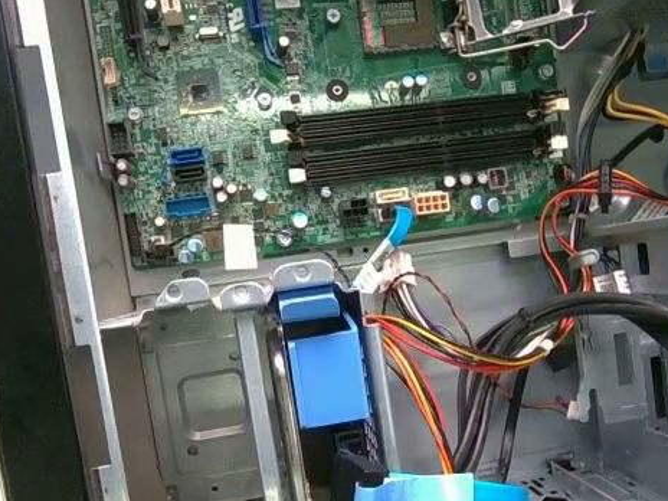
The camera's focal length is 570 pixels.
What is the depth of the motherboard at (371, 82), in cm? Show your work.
Real size ≈ 24.8 cm
Edges: (105, 111), (553, 63)
Size in pixels = √((553 - 105)² + (111 - 63)²) = 451 px
Distance from the camera = focal length × real size / size in pixels = 570 × 24.8 / 451 = 31.3 cm
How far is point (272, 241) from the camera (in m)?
0.306
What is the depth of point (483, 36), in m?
0.311
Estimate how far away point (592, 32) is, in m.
0.311
